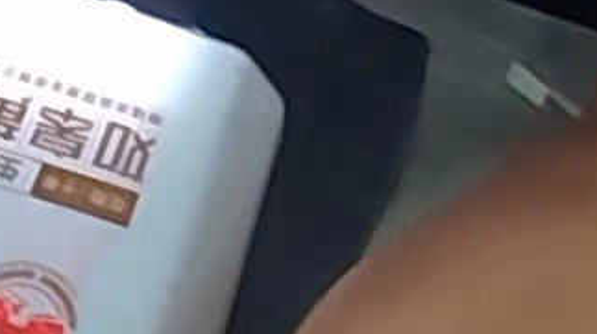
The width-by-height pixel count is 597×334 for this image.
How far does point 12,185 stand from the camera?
0.20 m

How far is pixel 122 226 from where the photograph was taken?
206 millimetres

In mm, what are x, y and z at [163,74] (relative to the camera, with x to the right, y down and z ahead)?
(-25, -17, 224)

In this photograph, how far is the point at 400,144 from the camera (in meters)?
0.29

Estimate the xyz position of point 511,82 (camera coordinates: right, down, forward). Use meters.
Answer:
(0.065, -0.027, 0.386)

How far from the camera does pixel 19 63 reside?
217 millimetres

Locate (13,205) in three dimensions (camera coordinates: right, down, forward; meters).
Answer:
(-0.048, 0.007, 0.203)

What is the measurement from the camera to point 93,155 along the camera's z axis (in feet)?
0.69

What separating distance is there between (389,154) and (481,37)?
105 millimetres

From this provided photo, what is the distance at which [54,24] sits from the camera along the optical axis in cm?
22.4

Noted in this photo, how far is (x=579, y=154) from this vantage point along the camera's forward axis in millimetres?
188

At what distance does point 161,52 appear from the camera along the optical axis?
0.23 m

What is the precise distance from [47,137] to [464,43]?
0.20 m

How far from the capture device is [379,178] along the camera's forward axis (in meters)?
0.29

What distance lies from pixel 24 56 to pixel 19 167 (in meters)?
0.02

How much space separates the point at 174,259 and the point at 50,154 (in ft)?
0.09
